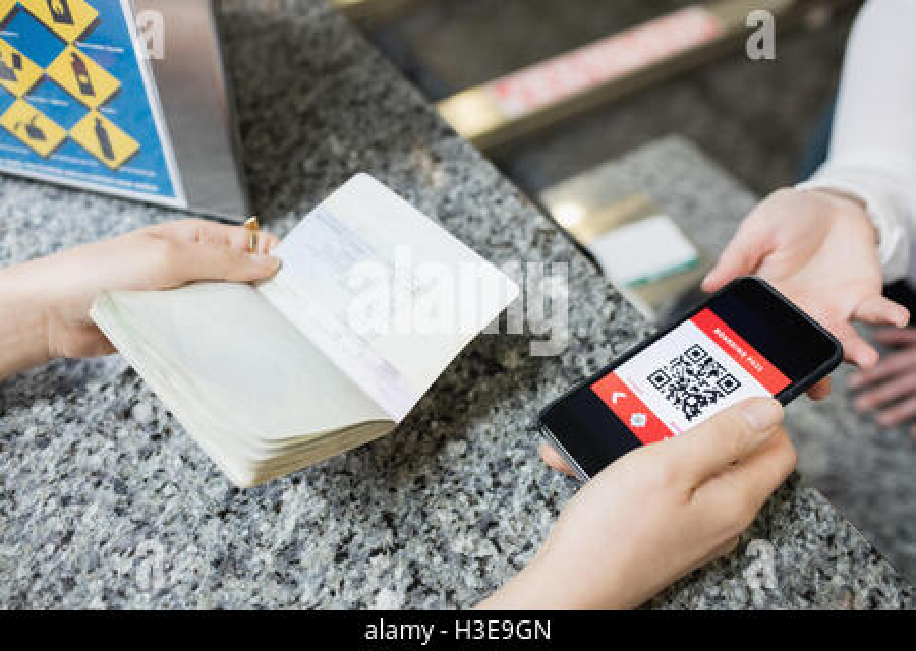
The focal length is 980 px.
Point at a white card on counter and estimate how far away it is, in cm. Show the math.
Position in the image: (644, 251)
Edge pixels: (595, 255), (695, 247)
Size in pixels = √((695 - 595)² + (255 - 247)²) = 100 px
Actual size ≈ 7.6 cm
Depth = focal length × actual size / size in pixels = 980 × 7.6 / 100 = 74.5 cm
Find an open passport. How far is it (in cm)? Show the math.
Position in the image: (310, 334)
Edge pixels: (159, 395), (489, 265)
Size in pixels = √((489 - 159)² + (395 - 265)²) = 355 px
Actual size ≈ 15.5 cm
Depth = focal length × actual size / size in pixels = 980 × 15.5 / 355 = 42.8 cm
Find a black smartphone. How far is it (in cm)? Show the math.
Position in the image: (691, 375)
Edge pixels: (548, 438), (813, 320)
Size in pixels = √((813 - 548)² + (438 - 320)²) = 290 px
Actual size ≈ 12.9 cm
Depth = focal length × actual size / size in pixels = 980 × 12.9 / 290 = 43.6 cm
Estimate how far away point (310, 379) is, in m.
0.410
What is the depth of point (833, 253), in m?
0.530
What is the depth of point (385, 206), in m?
0.455
